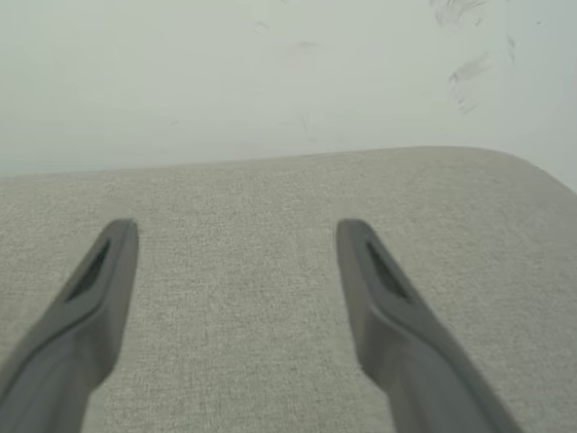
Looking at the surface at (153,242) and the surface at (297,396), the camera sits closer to the surface at (297,396).
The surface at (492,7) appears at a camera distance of 62 cm.
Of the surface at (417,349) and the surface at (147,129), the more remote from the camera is the surface at (147,129).
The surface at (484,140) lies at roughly 71 cm from the camera.
